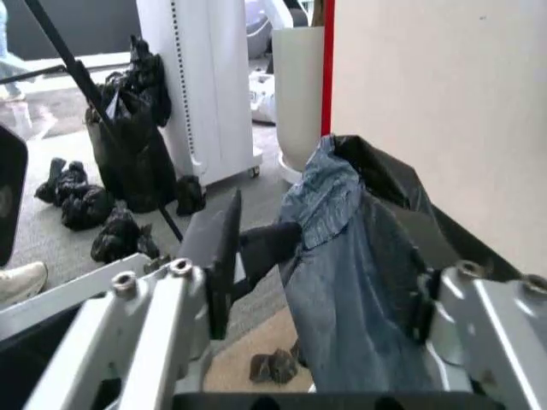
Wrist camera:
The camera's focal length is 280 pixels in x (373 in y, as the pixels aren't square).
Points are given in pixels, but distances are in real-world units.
The direct distance between the point at <211, 94> and the point at <57, 172> works out to 28.5 inches.
From the lens, the point at <38, 166> is about 64.6 inches away.
From where the picture was taken, the point at <211, 94> is about 42.8 inches away.
Depth-wise, the point at <57, 172> exceeds the point at <183, 69> by 6.7 inches.
In the comparison between the point at <161, 143> and the point at <439, 95>, the closer to the camera is the point at <439, 95>.
The point at <485, 142> is at a depth of 16.2 inches.
Measured in 3D, the distance from the point at <38, 166> to the point at <439, 95> is 80.5 inches.
Measured in 3D, the distance from the point at <183, 69> to the point at <161, 143> is 9.9 inches.
